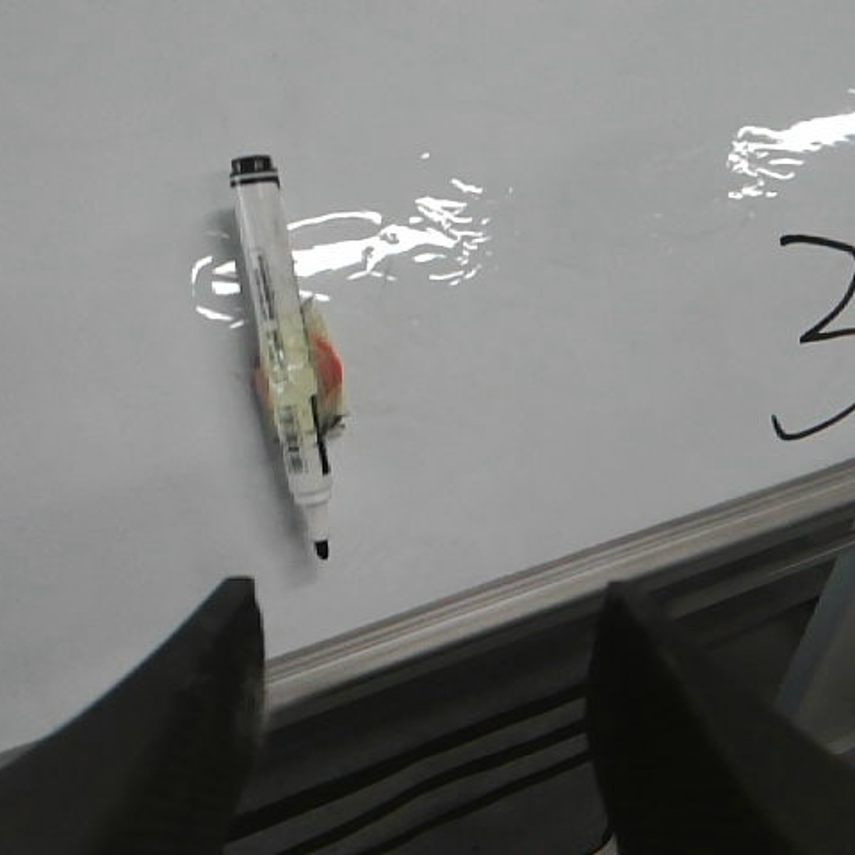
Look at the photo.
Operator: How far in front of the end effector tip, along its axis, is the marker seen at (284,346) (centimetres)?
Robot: Roughly 17.1 cm.
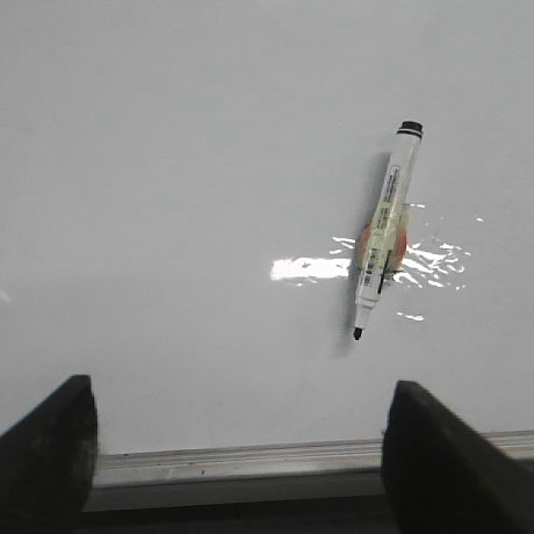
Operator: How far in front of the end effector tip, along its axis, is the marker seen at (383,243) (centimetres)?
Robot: Roughly 22.5 cm.
